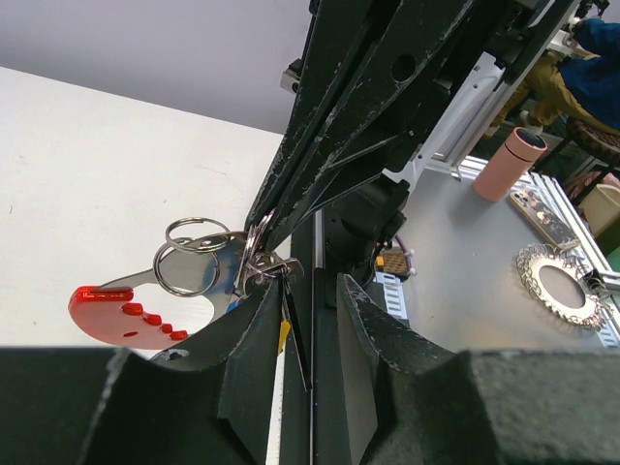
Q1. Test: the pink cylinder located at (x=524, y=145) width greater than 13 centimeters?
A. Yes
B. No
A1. B

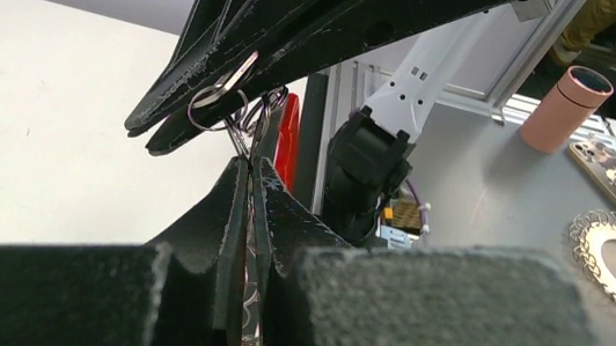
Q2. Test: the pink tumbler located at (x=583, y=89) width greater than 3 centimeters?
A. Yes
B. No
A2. A

